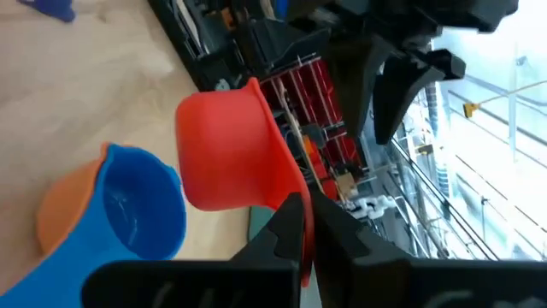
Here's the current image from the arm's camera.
- What's the depth to the orange cup at column 58, row 216?
- 0.156 metres.
- Depth difference? point column 417, row 177 vs. point column 70, row 124.
- 4.098 metres.
- camera to point column 279, row 99 distance pls
- 3.322 metres.
- From the camera, how far is the blue cup at column 140, row 212?
- 0.215 metres.
